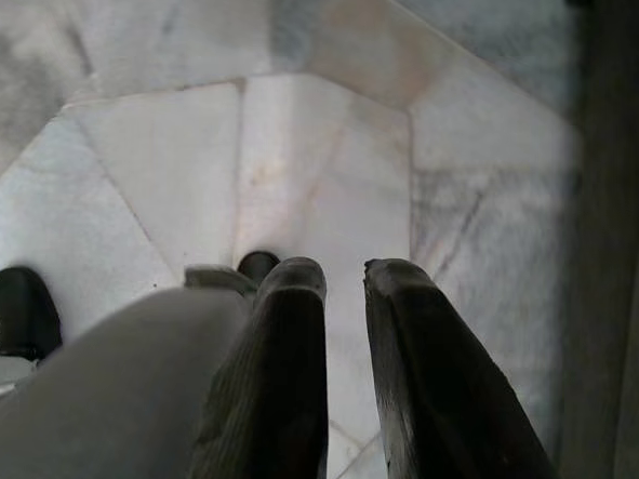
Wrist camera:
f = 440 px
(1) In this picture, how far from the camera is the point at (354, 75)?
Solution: approx. 24.4 inches
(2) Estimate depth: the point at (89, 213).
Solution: approx. 24.2 inches
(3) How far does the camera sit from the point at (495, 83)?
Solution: approx. 24.8 inches
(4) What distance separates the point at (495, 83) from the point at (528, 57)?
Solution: approx. 2.4 inches
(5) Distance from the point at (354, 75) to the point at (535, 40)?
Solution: approx. 10.6 inches
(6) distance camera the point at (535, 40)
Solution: approx. 24.7 inches
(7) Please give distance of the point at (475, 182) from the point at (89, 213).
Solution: approx. 21.9 inches
